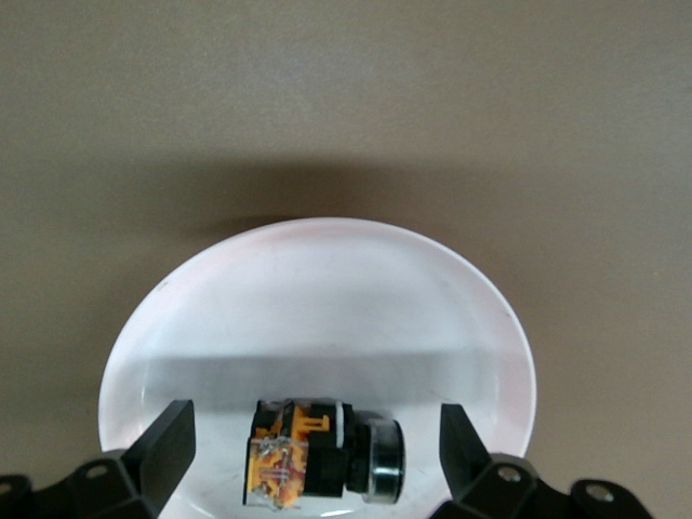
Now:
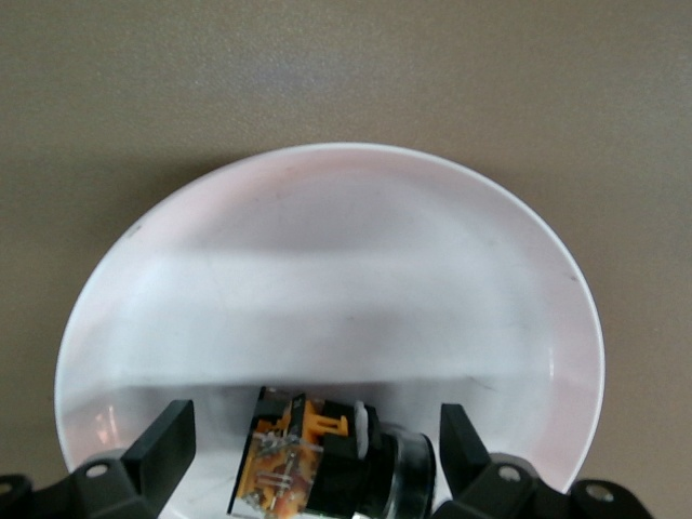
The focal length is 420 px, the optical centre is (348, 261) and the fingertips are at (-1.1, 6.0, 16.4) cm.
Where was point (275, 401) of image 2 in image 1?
[269, 411]
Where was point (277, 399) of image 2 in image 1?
[270, 409]
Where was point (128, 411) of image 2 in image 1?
[150, 408]
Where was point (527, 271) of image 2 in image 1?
[472, 305]
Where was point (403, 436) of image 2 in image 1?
[376, 423]
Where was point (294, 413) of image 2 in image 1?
[285, 419]
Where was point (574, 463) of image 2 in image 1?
[524, 437]
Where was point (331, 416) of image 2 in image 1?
[315, 417]
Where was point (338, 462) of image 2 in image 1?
[325, 454]
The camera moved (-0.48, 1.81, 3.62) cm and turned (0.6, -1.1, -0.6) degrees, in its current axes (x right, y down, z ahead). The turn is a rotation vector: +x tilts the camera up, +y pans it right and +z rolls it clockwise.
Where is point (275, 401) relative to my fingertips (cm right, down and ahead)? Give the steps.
In image 1: (269, 411)
Lens distortion: small
Without the rotation = (269, 411) rotated by (-0.6, 1.1, 0.6) degrees = (275, 415)
Disparity in y = 415 - 401 = 14 px
Pixels from centre = 415 - 261 = 154 px
Depth = (focal length * move down - pixels from centre * move ahead) / disparity = (420 * 1.81 - 154 * 3.62) / 14 = (760.2 - 557.48) / 14 = 202.72 / 14 = 14.5 cm
Right of the camera = (x - centre x) * depth / focal length = (275 - 348) * 14.5 / 420 = -2.5 cm
Down from the camera = (y - centre y) * depth / focal length = (401 - 261) * 14.5 / 420 = 4.8 cm
Offset = (right, down, depth) - fingertips = (-2.5, 4.8, 14.5) - (-1.1, 6.0, 16.4) = (-1.4, -1.2, -1.9) cm
Between the fingers? maybe
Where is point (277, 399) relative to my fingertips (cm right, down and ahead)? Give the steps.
In image 1: (270, 409)
Lens distortion: small
Without the rotation = (270, 409) rotated by (-0.6, 1.1, 0.6) degrees = (276, 413)
Disparity in y = 413 - 399 = 14 px
Pixels from centre = 413 - 261 = 152 px
Depth = (focal length * move down - pixels from centre * move ahead) / disparity = (420 * 1.81 - 152 * 3.62) / 14 = (760.2 - 550.24) / 14 = 209.96 / 14 = 15.0 cm
Right of the camera = (x - centre x) * depth / focal length = (277 - 348) * 15.0 / 420 = -2.5 cm
Down from the camera = (y - centre y) * depth / focal length = (399 - 261) * 15.0 / 420 = 4.9 cm
Offset = (right, down, depth) - fingertips = (-2.5, 4.9, 15.0) - (-1.1, 6.0, 16.4) = (-1.4, -1.1, -1.4) cm
Between the fingers? maybe
